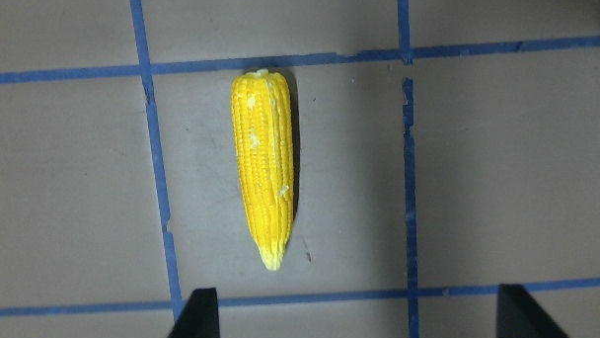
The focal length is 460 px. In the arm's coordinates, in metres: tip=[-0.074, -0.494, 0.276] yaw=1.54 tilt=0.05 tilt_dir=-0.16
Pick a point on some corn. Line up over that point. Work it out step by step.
Corn: pixel (262, 116)
Going straight down, the gripper lands at: (335, 146)
Offset right in the image: about -0.061 m
Offset up in the image: about 0.036 m
Image right, in the arm's axes = (cos(yaw), sin(yaw)) = (cos(1.54), sin(1.54)) = (0.031, 1.000)
Image up, in the arm's axes = (-sin(yaw), cos(yaw)) = (-1.000, 0.031)
Move = offset right * image right + offset up * image up = -0.061 * (0.031, 1.000) + 0.036 * (-1.000, 0.031) = (-0.038, -0.060) m
Goal = tip + move = (-0.074, -0.494) + (-0.038, -0.060) = (-0.112, -0.554) m
Length of the move = sqrt((-0.038)^2 + (-0.060)^2) = 0.071 m
Lined up to begin with (within 0.02 m)? 0.071 >= 0.02, so no
